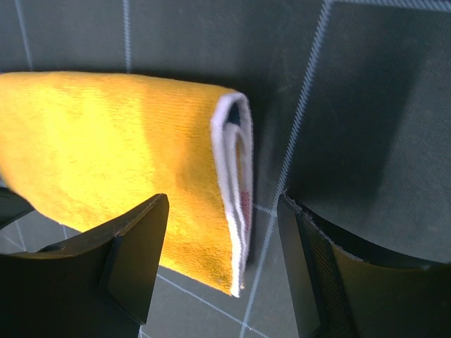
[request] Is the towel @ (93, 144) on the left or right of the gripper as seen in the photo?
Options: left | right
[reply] left
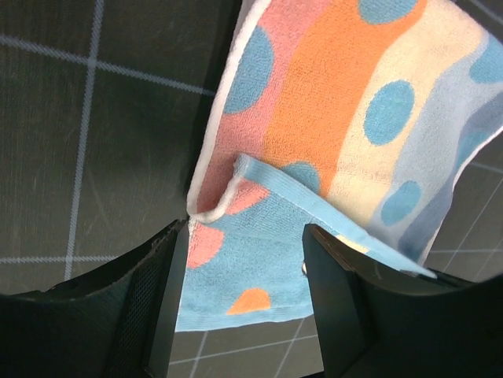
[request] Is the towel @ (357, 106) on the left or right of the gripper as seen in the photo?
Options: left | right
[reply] right
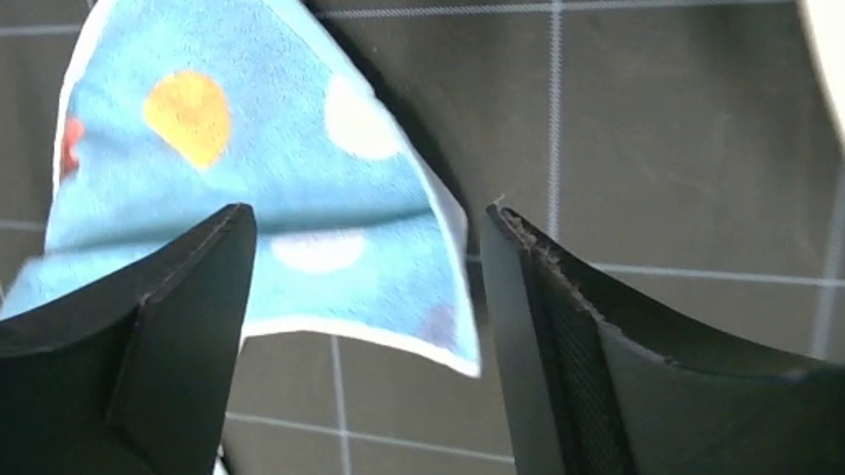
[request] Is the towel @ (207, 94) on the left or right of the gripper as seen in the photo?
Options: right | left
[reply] left
